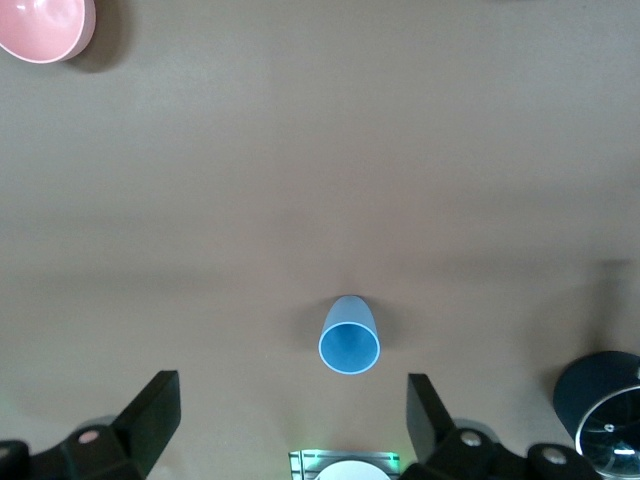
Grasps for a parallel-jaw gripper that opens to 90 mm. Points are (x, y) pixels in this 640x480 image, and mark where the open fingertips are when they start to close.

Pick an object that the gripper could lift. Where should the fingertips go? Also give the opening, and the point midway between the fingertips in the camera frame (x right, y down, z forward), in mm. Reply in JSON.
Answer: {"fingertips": [[342, 294], [343, 332]], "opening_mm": 56, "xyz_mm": [27, 95, 510]}

